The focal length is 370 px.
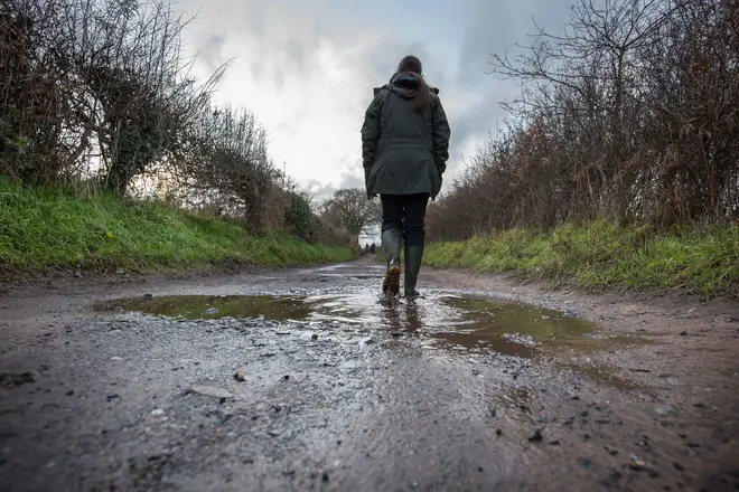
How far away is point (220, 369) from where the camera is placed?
1376mm

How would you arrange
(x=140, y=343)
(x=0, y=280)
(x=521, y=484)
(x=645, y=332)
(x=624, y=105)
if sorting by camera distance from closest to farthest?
(x=521, y=484), (x=140, y=343), (x=645, y=332), (x=0, y=280), (x=624, y=105)

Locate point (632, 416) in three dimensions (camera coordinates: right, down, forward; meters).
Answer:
(0.73, 0.47, 1.03)

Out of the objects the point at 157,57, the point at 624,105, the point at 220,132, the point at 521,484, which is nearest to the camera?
the point at 521,484

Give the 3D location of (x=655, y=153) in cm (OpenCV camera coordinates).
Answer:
(326, -105, 427)

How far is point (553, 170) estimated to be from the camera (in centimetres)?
740

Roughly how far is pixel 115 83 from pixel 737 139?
9087 mm

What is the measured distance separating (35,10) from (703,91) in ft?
28.5

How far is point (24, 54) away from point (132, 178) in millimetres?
2618

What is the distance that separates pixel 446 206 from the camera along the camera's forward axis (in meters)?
17.1

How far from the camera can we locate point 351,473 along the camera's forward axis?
2.56 feet

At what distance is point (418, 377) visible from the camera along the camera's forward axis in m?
1.35

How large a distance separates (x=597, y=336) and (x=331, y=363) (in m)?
1.52

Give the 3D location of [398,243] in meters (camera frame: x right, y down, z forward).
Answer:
(0.29, -0.03, 3.74)

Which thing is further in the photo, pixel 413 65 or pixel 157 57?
pixel 157 57

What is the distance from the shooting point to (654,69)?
14.0 ft

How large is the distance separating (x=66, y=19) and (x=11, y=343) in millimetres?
6984

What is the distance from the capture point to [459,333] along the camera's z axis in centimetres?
207

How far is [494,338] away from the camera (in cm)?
196

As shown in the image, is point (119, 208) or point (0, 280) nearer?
point (0, 280)

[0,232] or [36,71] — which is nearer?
[0,232]

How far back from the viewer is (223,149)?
12414mm

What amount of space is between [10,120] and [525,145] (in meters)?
9.06
